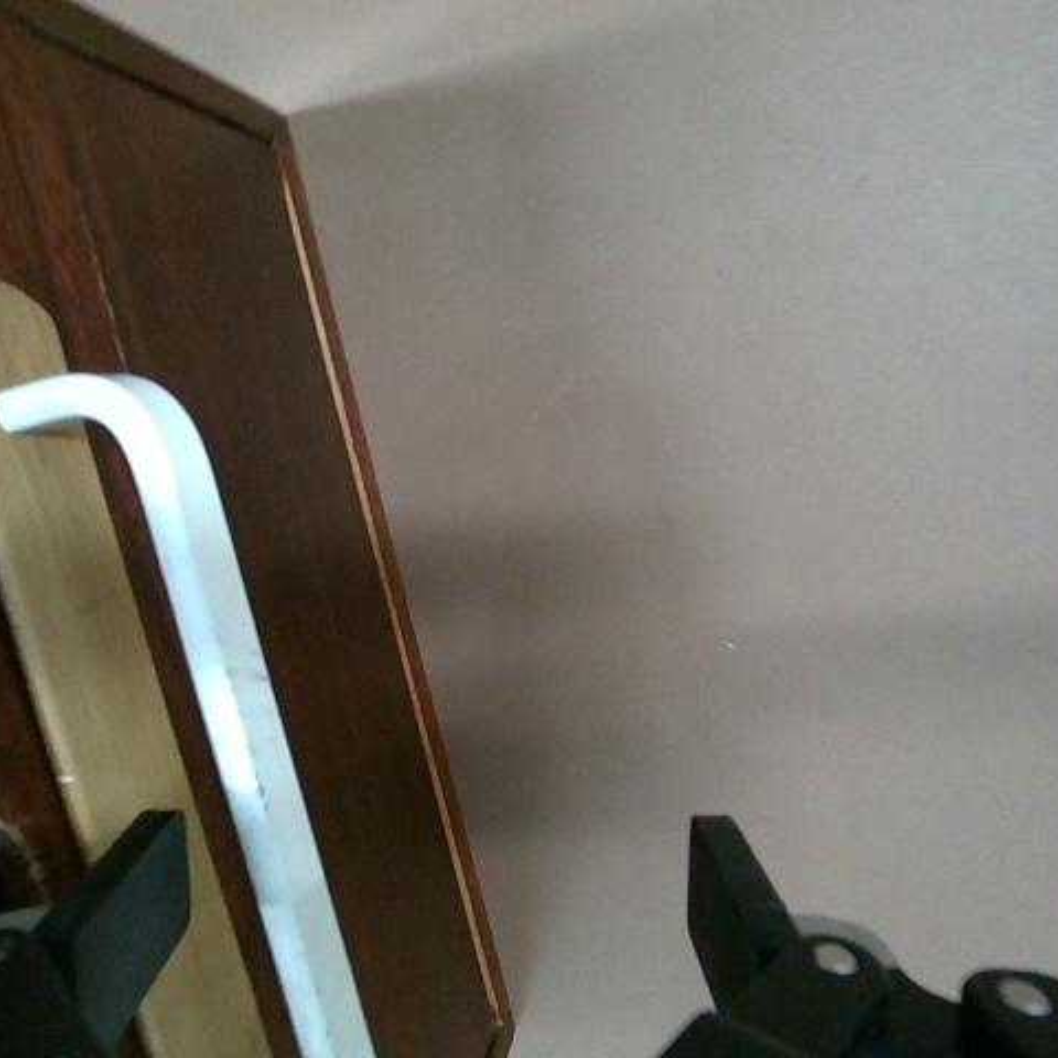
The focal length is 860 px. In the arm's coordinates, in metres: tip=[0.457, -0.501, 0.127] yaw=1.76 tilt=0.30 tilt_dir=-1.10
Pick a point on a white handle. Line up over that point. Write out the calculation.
White handle: pixel (159, 439)
Going straight down, the gripper lands at: (574, 651)
Gap right in the picture ≈ -0.039 m
Gap up in the picture ≈ 0.083 m
Picture right, in the arm's axes = (cos(yaw), sin(yaw)) = (cos(1.76), sin(1.76)) = (-0.188, 0.982)
Picture up, in the arm's axes = (-sin(yaw), cos(yaw)) = (-0.982, -0.188)
Move = gap right × picture right + gap up × picture up = -0.039 × (-0.188, 0.982) + 0.083 × (-0.982, -0.188) = (-0.074, -0.054) m
New position = tip + move = (0.457, -0.501) + (-0.074, -0.054) = (0.383, -0.555) m
Length of the move = √((-0.074)² + (-0.054)²) = 0.092 m
Lined up before moving (within 0.02 m)? 0.092 ≥ 0.02, so no
